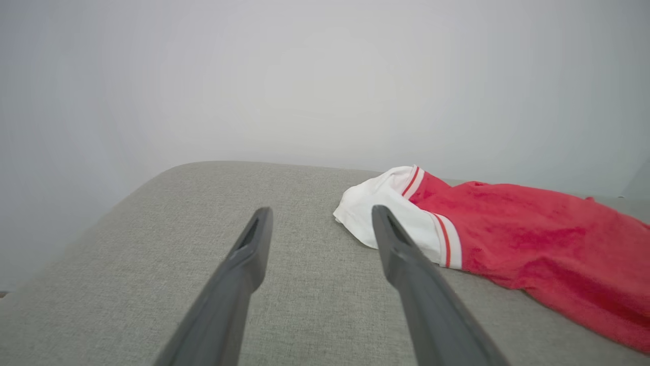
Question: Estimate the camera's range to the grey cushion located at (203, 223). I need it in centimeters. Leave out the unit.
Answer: 30.6

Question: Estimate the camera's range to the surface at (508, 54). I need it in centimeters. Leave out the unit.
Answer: 45.6

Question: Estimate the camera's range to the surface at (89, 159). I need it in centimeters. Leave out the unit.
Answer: 65.3

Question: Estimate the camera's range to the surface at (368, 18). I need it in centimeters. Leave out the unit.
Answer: 44.4

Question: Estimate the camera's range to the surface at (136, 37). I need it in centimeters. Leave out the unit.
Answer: 49.2

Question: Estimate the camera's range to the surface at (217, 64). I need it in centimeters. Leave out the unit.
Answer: 50.2

